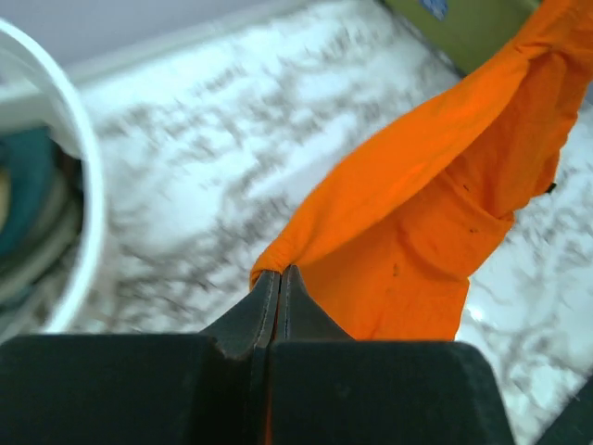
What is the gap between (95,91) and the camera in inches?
20.07

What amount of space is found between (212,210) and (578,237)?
0.539 meters

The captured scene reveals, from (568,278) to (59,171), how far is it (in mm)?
654

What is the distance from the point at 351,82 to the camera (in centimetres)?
59.0

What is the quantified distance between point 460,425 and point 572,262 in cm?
62.7

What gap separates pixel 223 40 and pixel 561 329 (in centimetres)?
65.4

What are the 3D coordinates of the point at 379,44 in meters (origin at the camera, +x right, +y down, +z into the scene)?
(0.142, -0.320, 0.635)

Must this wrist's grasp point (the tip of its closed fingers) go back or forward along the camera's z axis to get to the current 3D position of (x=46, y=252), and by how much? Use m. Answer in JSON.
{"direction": "forward", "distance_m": 0.174}

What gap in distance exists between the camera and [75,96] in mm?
319

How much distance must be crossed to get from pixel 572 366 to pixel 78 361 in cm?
59.2

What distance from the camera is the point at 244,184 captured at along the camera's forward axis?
1.604 feet

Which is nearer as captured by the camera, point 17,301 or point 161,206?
point 17,301

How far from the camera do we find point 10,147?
36.0 cm

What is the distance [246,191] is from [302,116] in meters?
0.155

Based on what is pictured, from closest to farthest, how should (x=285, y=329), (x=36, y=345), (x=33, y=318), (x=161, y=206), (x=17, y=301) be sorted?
1. (x=36, y=345)
2. (x=285, y=329)
3. (x=17, y=301)
4. (x=33, y=318)
5. (x=161, y=206)

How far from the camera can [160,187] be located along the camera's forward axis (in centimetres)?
46.9

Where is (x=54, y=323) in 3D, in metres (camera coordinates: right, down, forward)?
(-0.168, 0.066, 0.246)

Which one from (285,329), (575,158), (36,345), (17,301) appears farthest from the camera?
(575,158)

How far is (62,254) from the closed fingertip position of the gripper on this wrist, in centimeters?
28.1

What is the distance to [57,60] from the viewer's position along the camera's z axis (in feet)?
1.610

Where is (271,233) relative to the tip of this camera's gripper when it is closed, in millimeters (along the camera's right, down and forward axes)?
(-28, -11, 320)

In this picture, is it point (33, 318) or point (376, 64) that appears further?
point (376, 64)

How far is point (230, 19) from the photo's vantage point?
598 mm

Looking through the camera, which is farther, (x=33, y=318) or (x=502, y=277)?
(x=502, y=277)

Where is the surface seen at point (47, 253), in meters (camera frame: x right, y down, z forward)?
(-0.226, 0.024, 0.323)

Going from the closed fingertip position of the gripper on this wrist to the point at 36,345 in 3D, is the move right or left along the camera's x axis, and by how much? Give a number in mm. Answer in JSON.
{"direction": "left", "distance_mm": 18}

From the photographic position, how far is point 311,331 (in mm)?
81
